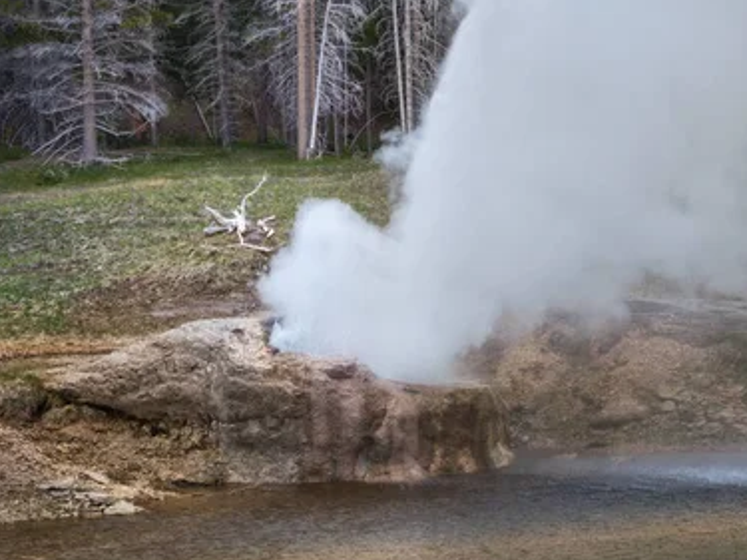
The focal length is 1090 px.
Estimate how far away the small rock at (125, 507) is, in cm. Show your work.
Edges: (102, 510), (142, 510)
Actual size ≈ 39.5 cm
Size in pixels = 142 − 102 = 40 px
Distance from the camera = focal length × actual size / size in pixels = 1090 × 39.5 / 40 = 1076.4 cm
